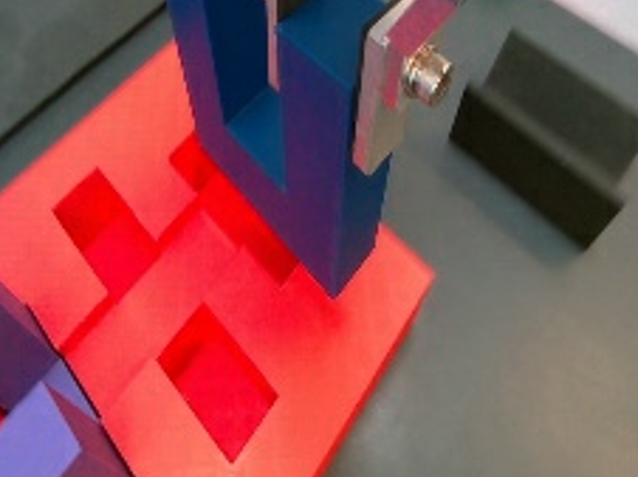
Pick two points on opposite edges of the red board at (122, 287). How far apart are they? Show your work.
True size ≈ 23.1 cm
Edges: (10, 190), (325, 463)
Apparent size = √((325 − 10)² + (463 − 190)²) = 417 px
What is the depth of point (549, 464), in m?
0.26
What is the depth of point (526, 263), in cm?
32.0
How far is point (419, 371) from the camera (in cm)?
28.8
